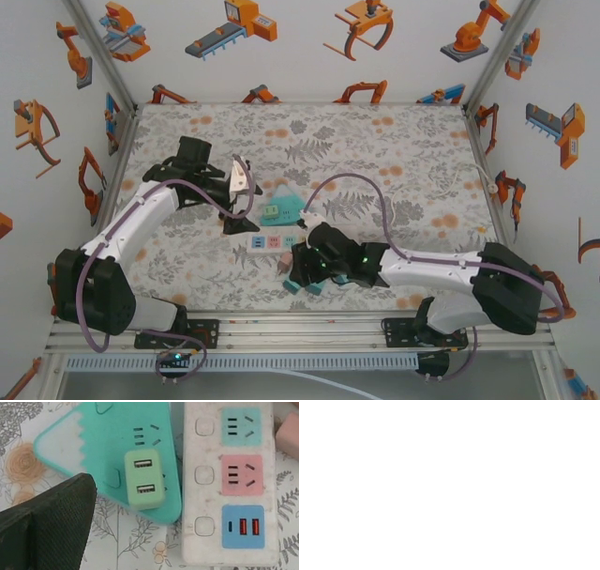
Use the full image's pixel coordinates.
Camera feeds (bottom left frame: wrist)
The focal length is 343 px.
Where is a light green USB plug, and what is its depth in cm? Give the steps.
Pixel: (145, 478)
Opposite edges: (125, 481), (163, 477)
Size in pixels = √((163 - 125)² + (481 - 477)²) = 38 px
True size ≈ 2.7 cm
Distance from the camera = focal length × true size / size in pixels = 343 × 2.7 / 38 = 24.4 cm
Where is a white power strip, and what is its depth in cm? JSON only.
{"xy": [226, 404], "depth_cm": 30.0}
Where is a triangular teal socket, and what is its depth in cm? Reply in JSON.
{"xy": [90, 434], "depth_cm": 28.9}
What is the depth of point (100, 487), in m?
0.28
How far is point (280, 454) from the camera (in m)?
0.32
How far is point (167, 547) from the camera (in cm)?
30.4
